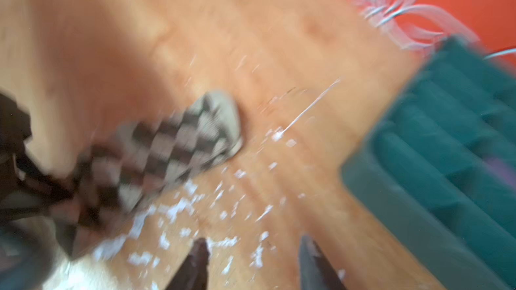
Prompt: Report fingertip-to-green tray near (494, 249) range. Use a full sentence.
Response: The straight-line distance between the gripper tips and the green tray is 312 millimeters.

